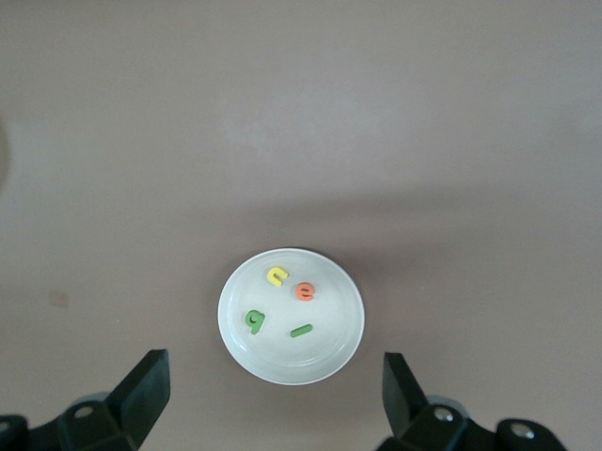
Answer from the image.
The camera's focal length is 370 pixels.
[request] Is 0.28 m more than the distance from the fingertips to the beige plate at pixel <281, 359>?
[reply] Nope
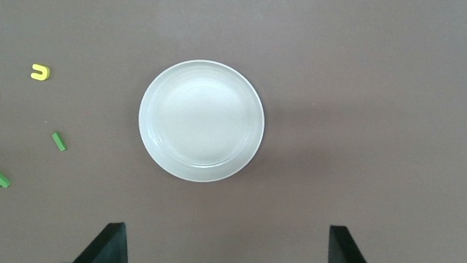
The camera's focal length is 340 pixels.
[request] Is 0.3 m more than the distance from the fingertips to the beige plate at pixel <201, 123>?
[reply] Nope
